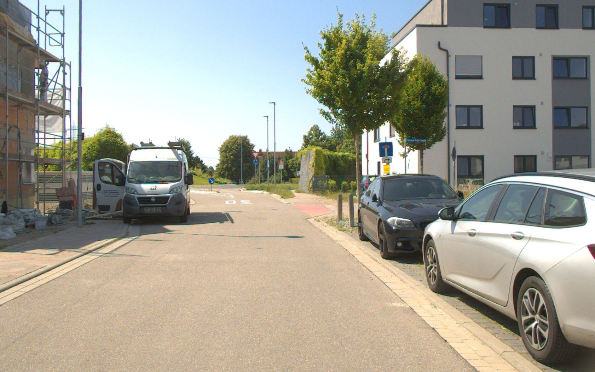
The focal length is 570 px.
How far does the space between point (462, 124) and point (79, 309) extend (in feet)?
101

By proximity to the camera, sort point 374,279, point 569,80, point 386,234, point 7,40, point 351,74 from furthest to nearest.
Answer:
point 569,80 → point 7,40 → point 351,74 → point 386,234 → point 374,279

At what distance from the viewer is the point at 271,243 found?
12842mm

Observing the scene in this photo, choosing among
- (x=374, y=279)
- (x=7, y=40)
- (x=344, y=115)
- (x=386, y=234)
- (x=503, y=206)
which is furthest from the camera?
(x=7, y=40)

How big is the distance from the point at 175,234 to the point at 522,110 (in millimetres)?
26347

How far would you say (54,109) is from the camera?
22.4 m

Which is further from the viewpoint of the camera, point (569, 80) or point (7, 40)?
point (569, 80)

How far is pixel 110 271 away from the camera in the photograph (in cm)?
906

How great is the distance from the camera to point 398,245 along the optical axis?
10058mm

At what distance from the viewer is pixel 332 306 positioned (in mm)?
6720

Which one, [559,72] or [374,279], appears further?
[559,72]

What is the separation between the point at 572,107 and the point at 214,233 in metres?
28.1

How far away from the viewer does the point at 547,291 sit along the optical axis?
4.61 metres

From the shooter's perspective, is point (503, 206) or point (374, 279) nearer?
point (503, 206)

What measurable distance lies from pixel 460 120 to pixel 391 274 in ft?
106

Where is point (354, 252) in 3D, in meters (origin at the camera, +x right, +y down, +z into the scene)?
(1.13, 1.26, 11.30)

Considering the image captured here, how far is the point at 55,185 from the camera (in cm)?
2664

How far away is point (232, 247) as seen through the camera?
12.0 m

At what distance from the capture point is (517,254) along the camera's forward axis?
16.5 feet

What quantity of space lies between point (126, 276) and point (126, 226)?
8.84 m

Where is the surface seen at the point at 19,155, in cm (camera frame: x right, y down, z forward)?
(-939, -97, 1920)

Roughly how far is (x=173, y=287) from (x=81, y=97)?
10117mm

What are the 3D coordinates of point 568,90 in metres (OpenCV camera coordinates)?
(16.41, -5.52, 34.66)
